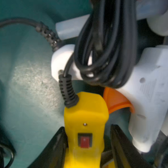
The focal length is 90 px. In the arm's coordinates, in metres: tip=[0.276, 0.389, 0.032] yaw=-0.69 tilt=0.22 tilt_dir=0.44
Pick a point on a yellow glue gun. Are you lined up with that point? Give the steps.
Yellow glue gun: pixel (84, 131)
Spot straight below the gripper: (91, 135)
Error right in the picture ≈ -0.009 m
Error up in the picture ≈ 0.022 m
Picture right, in the arm's axes = (cos(yaw), sin(yaw)) = (cos(-0.69), sin(-0.69)) = (0.771, -0.637)
Picture up, in the arm's axes = (-sin(yaw), cos(yaw)) = (0.637, 0.771)
Move = error right * picture right + error up * picture up = -0.009 * (0.771, -0.637) + 0.022 * (0.637, 0.771) = (0.007, 0.023) m
New position = tip + move = (0.276, 0.389) + (0.007, 0.023) = (0.283, 0.412) m
Distance to move = sqrt(0.007^2 + 0.023^2) = 0.024 m
Lined up (within 0.02 m)? 0.024 >= 0.02, so no
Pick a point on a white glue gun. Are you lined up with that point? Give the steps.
White glue gun: pixel (148, 90)
Spot straight below the gripper: (91, 135)
Error right in the picture ≈ 0.046 m
Error up in the picture ≈ 0.047 m
Picture right, in the arm's axes = (cos(yaw), sin(yaw)) = (cos(-0.69), sin(-0.69)) = (0.771, -0.637)
Picture up, in the arm's axes = (-sin(yaw), cos(yaw)) = (0.637, 0.771)
Move = error right * picture right + error up * picture up = 0.046 * (0.771, -0.637) + 0.047 * (0.637, 0.771) = (0.065, 0.007) m
New position = tip + move = (0.276, 0.389) + (0.065, 0.007) = (0.341, 0.396) m
Distance to move = sqrt(0.065^2 + 0.007^2) = 0.065 m
Lined up (within 0.02 m)? 0.065 >= 0.02, so no
